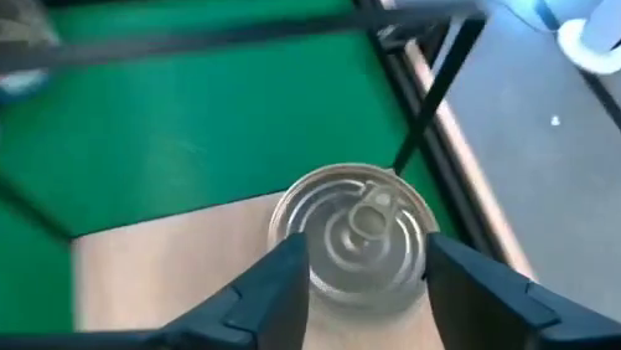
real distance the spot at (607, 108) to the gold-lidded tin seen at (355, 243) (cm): 175.5
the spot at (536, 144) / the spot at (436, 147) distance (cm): 129.8
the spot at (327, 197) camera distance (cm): 21.6
